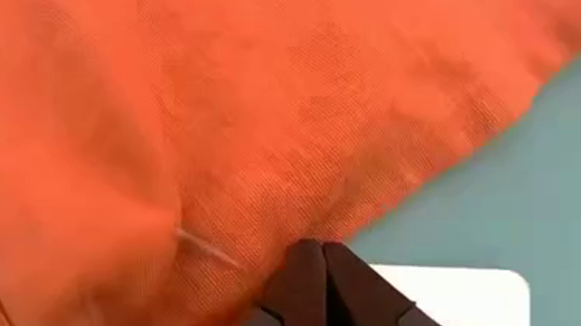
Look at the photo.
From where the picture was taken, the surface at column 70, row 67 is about 11.8 cm away.
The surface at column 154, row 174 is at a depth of 11.8 cm.
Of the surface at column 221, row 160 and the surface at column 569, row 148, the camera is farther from the surface at column 569, row 148.
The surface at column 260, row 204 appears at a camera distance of 11.7 cm.
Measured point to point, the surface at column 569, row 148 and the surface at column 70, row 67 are 13.3 cm apart.
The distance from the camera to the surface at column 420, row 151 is 13.0 cm.
